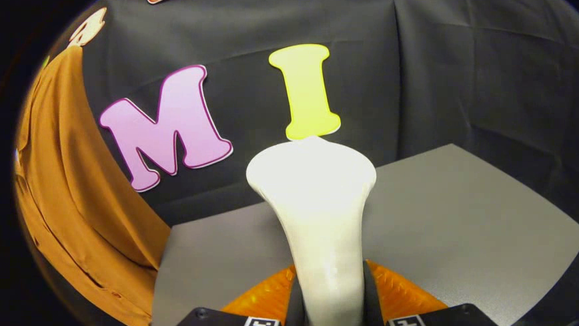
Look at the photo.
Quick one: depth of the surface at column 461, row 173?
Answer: 25.8 cm
